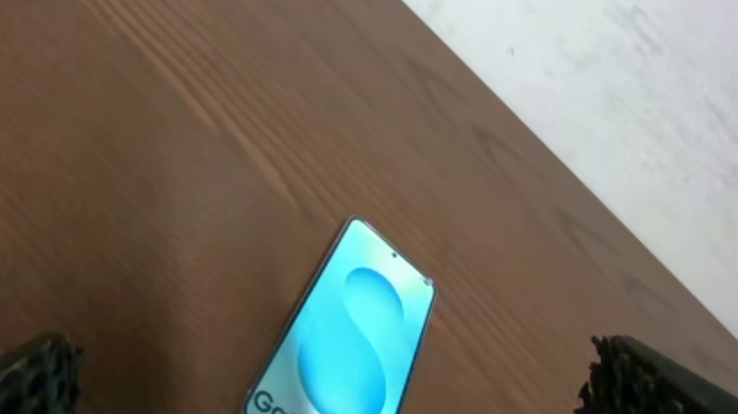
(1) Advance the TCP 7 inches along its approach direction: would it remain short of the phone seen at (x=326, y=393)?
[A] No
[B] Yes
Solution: [A]
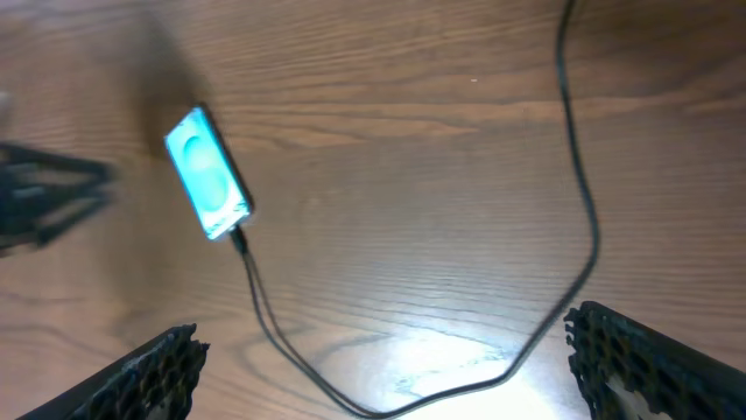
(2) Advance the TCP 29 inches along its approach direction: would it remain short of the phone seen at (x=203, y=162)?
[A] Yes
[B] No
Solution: [B]
